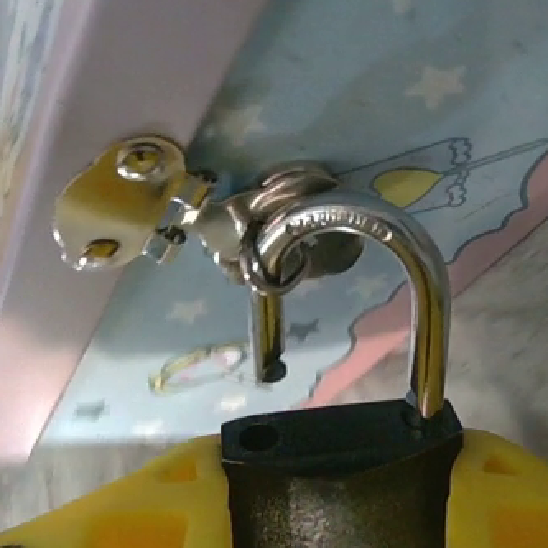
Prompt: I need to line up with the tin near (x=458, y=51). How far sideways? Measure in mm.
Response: 13 mm right

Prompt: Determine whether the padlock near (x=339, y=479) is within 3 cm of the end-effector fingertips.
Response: yes

